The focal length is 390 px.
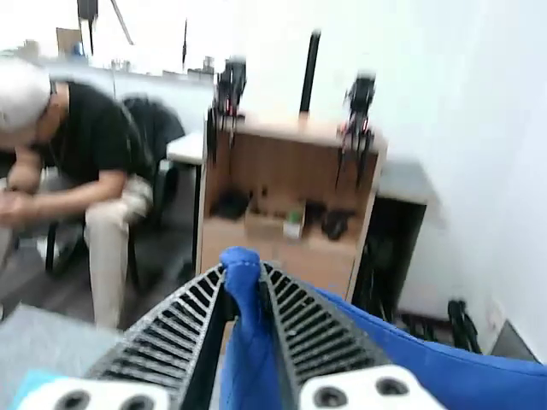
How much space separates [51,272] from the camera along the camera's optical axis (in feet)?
6.67

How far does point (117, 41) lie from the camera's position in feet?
6.18

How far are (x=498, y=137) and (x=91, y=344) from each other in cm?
125.4

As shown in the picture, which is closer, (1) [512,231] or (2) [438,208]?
(1) [512,231]

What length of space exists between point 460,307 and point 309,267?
71.9 centimetres

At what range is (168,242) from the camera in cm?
231.6

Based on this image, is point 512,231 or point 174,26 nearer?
point 512,231

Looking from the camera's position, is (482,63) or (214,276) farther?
(482,63)

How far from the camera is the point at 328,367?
82 mm

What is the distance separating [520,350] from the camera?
1125 millimetres

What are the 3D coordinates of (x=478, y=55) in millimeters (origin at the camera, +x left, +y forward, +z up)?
(-727, 1313, 487)

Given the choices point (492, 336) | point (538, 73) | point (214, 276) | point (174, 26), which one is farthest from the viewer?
point (174, 26)

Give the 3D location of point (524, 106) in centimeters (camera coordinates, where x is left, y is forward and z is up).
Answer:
(-75.6, 112.4, 27.2)

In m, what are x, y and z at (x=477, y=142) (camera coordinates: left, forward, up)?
(-0.723, 1.313, 0.196)

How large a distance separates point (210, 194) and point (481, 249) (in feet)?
3.12

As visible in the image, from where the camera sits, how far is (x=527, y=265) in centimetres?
109.6

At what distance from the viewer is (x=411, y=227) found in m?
1.39

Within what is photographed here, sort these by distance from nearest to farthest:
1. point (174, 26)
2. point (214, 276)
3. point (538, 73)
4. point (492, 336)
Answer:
point (214, 276) → point (538, 73) → point (492, 336) → point (174, 26)

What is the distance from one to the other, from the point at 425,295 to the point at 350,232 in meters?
0.58

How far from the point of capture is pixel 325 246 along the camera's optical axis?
3.672 feet

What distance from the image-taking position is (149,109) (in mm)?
1822

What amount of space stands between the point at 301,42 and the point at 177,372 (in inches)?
62.64

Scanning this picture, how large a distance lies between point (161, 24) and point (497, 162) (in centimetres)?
148.8
